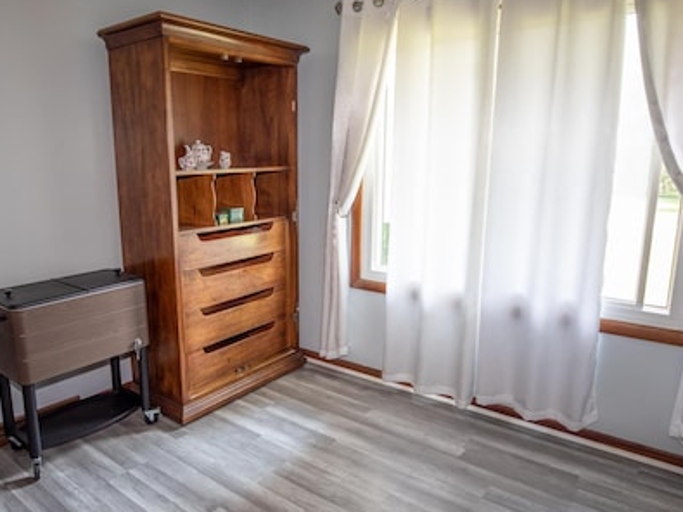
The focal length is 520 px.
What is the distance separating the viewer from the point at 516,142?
246 centimetres

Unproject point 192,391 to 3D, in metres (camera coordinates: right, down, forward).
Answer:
(-0.78, 0.71, 2.62)

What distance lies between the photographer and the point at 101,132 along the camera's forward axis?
256 cm

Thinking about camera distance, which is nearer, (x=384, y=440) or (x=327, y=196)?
(x=384, y=440)

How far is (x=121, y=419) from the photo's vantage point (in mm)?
2500

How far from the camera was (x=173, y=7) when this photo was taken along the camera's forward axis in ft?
9.36

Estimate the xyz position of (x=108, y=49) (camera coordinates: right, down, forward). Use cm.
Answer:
(-117, -103, 249)

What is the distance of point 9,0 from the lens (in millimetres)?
2152

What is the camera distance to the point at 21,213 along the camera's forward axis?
229 centimetres

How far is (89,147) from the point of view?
252 centimetres

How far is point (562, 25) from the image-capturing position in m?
2.28

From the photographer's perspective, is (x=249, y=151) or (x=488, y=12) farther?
(x=249, y=151)

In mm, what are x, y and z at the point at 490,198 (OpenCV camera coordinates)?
(687, -272, 2550)

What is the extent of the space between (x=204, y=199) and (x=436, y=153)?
122 cm

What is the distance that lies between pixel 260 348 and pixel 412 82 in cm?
170

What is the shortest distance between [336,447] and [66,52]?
229cm

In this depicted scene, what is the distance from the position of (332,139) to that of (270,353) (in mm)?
1334

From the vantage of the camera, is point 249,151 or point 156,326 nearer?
point 156,326

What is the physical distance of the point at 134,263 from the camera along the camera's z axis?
2642 millimetres

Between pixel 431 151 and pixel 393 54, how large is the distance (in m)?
0.57

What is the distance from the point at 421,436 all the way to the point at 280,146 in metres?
1.79
